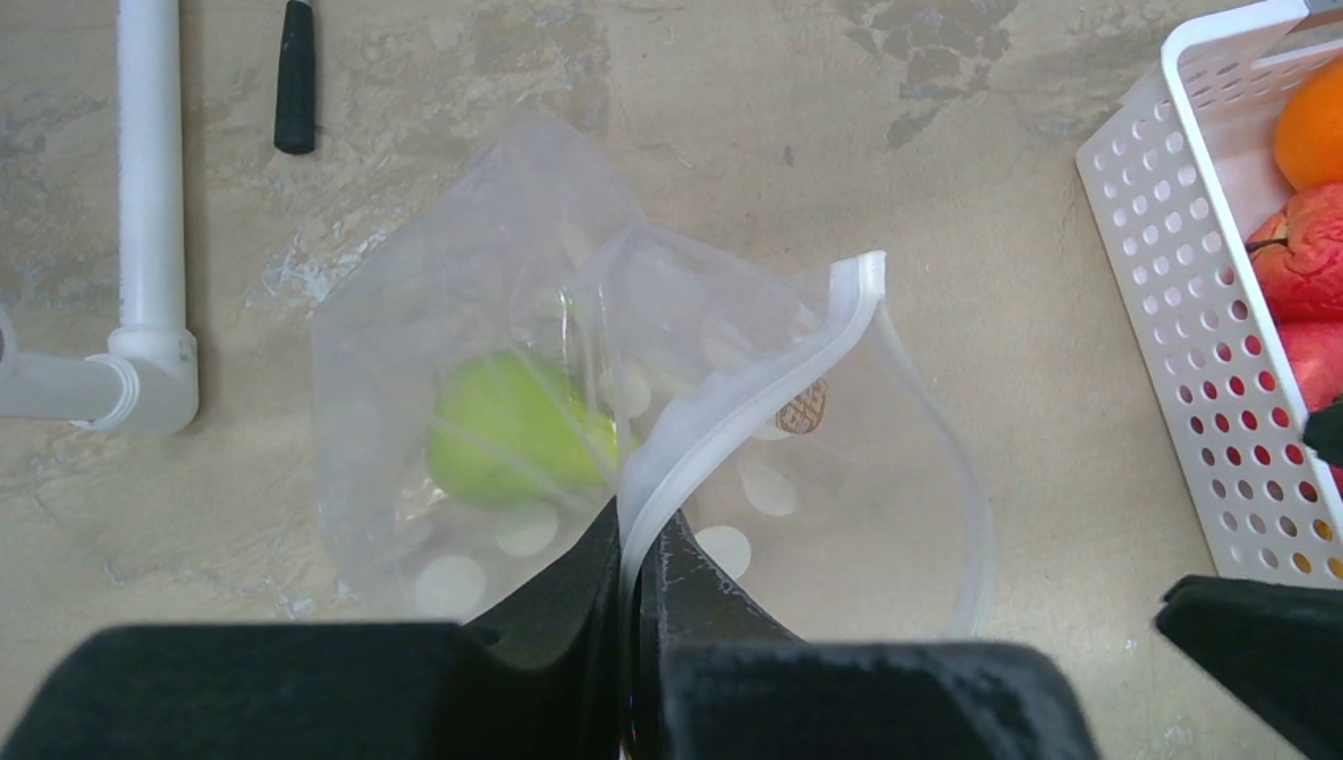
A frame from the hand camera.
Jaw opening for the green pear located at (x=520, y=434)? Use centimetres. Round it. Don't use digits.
nine centimetres
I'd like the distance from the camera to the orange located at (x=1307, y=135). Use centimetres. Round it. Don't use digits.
thirty-one centimetres
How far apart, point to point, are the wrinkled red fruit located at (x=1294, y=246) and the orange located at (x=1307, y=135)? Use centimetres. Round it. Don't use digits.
six centimetres
